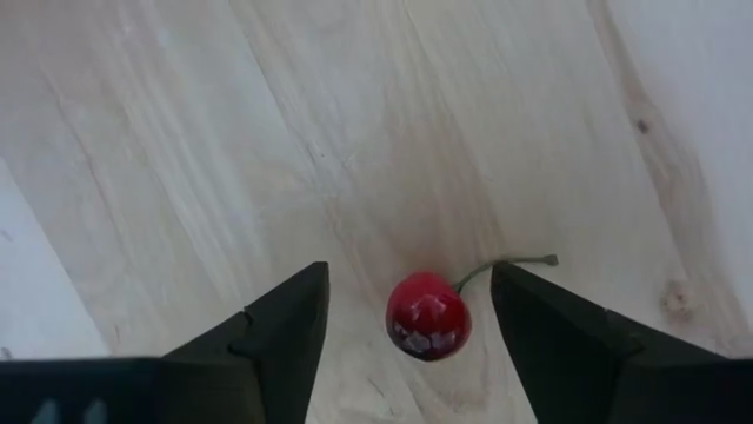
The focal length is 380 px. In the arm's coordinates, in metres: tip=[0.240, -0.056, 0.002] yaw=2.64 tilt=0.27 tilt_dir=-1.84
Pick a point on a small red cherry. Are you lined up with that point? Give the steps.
Small red cherry: at (428, 317)
Spot straight below the gripper: (414, 281)
Error right in the image ~ 0.003 m
Error up in the image ~ -0.007 m
Image right, in the arm's axes = (cos(yaw), sin(yaw)) = (cos(2.64), sin(2.64)) = (-0.877, 0.481)
Image up, in the arm's axes = (-sin(yaw), cos(yaw)) = (-0.481, -0.877)
Move = error right * image right + error up * image up = 0.003 * (-0.877, 0.481) + (-0.007) * (-0.481, -0.877) = (0.001, 0.008) m
Goal = tip + move = (0.240, -0.056) + (0.001, 0.008) = (0.241, -0.048) m
Length of the move = sqrt(0.001**2 + 0.008**2) = 0.008 m
Lined up (within 0.02 m)? 0.008 < 0.02, so yes
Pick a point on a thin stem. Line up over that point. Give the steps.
Thin stem: at (533, 259)
Spot straight below the gripper: (414, 281)
Error right in the image ~ 0.035 m
Error up in the image ~ 0.005 m
Image right, in the arm's axes = (cos(yaw), sin(yaw)) = (cos(2.64), sin(2.64)) = (-0.877, 0.481)
Image up, in the arm's axes = (-sin(yaw), cos(yaw)) = (-0.481, -0.877)
Move = error right * image right + error up * image up = 0.035 * (-0.877, 0.481) + 0.005 * (-0.481, -0.877) = (-0.033, 0.012) m
Goal = tip + move = (0.240, -0.056) + (-0.033, 0.012) = (0.207, -0.044) m
Length of the move = sqrt((-0.033)**2 + 0.012**2) = 0.035 m
Lined up before moving (within 0.02 m)? 0.035 >= 0.02, so no
